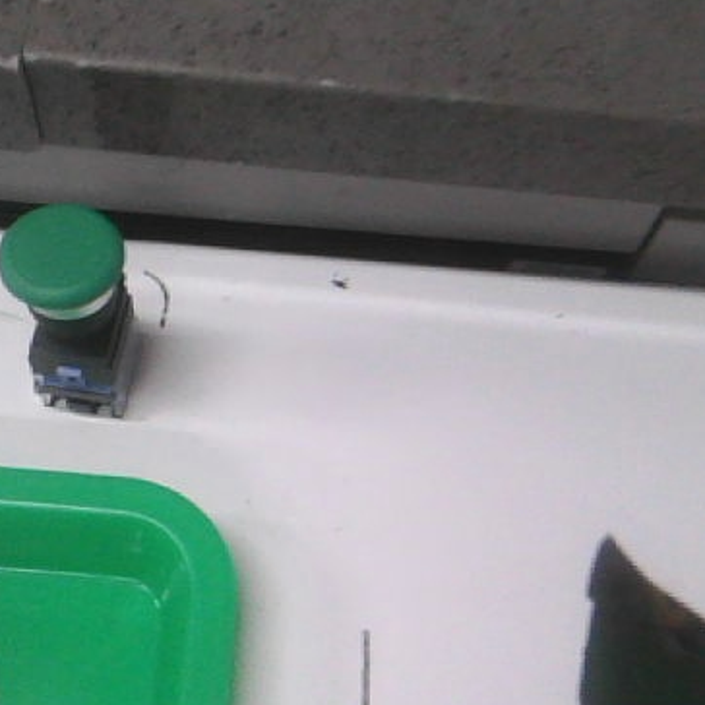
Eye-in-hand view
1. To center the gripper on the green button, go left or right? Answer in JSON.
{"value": "left"}
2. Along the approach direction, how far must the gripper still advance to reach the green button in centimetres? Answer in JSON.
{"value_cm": 18.2}
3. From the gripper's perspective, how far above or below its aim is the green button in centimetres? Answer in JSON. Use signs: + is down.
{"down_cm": -1.1}
